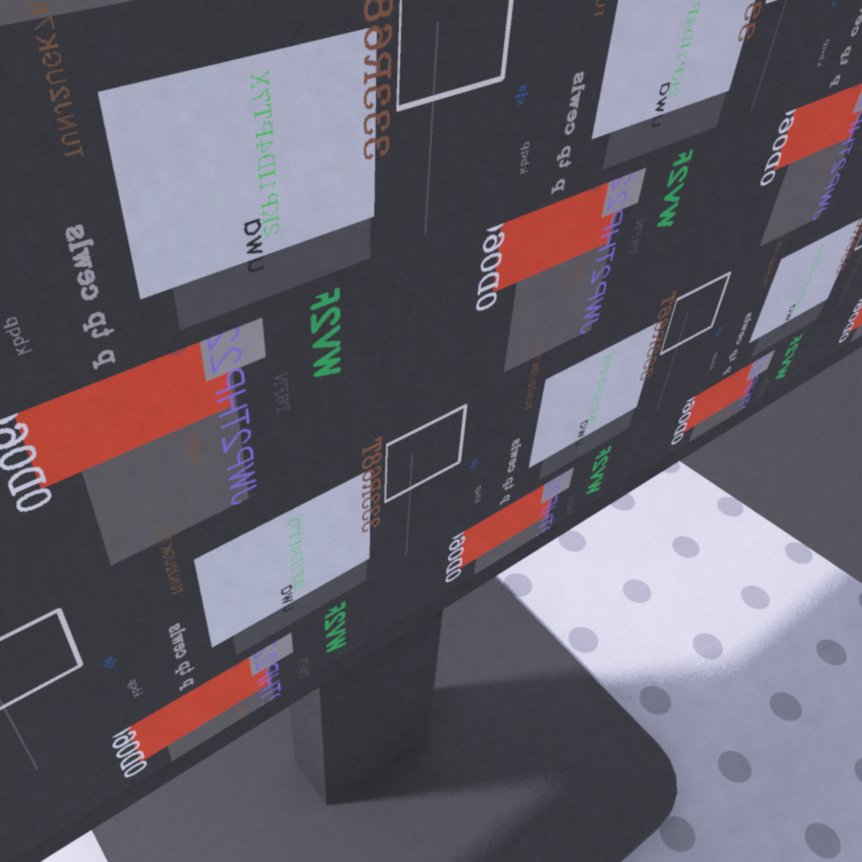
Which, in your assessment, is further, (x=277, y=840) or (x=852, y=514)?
(x=852, y=514)

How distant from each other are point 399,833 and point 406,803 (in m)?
0.013

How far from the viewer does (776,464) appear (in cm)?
149.8

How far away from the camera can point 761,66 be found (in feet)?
0.802

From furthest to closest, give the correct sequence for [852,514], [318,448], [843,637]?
1. [852,514]
2. [843,637]
3. [318,448]

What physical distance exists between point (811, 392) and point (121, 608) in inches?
63.38

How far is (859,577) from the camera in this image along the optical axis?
4.396ft

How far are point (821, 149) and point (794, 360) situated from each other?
12.1 cm

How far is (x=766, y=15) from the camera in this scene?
23.2 cm

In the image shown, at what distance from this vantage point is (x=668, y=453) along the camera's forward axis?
0.367 metres

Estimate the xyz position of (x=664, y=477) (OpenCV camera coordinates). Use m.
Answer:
(0.140, 0.028, 0.549)

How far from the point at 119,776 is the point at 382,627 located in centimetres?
9.0

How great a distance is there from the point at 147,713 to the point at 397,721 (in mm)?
158

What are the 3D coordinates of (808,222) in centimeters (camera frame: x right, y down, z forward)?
(13.2, -7.3, 32.0)

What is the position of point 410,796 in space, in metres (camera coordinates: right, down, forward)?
(-0.009, 0.156, 0.392)

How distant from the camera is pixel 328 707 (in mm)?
333

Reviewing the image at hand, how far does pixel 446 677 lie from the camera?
43.4 cm

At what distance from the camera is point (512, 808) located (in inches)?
15.39

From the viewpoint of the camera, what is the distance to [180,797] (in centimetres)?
38.6

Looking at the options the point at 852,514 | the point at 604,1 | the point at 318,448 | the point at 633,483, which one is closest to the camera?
the point at 604,1

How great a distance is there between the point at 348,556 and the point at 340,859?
0.586 feet

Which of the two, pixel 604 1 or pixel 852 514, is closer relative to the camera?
pixel 604 1
